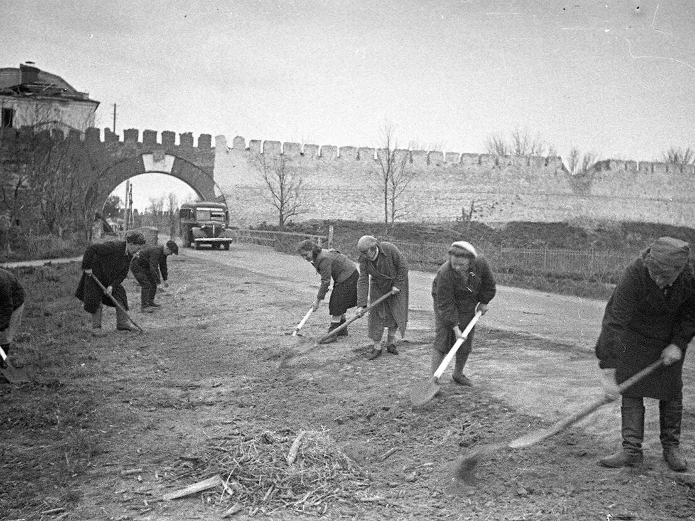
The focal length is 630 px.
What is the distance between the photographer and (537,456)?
178 inches

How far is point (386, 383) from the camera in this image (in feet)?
21.9

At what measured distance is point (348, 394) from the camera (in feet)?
21.6

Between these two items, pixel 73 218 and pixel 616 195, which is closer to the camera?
pixel 73 218

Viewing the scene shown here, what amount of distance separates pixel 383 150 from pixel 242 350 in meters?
27.1

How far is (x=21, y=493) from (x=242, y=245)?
27298 millimetres

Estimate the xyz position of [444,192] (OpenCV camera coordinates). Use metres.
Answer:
(5.52, -3.87, 35.55)

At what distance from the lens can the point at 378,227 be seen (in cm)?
3424

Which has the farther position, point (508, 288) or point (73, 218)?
point (73, 218)

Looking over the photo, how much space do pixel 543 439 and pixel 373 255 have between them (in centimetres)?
339

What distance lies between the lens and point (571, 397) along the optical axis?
5.68m

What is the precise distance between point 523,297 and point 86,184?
24114mm

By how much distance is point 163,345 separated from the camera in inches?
373

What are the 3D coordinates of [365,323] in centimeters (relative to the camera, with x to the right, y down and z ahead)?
(28, 101, 998)

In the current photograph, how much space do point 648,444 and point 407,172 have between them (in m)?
31.5

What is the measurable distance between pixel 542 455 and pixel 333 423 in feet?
6.82

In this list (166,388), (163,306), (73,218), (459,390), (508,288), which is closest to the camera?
(459,390)

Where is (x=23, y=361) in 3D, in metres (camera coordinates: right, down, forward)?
(-4.29, 1.33, 8.23)

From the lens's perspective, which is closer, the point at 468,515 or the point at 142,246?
the point at 468,515

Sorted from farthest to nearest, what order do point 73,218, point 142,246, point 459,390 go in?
point 73,218 > point 142,246 > point 459,390

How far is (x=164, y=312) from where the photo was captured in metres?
12.1

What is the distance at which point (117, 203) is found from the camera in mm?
54185

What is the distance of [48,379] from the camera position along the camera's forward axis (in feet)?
24.2
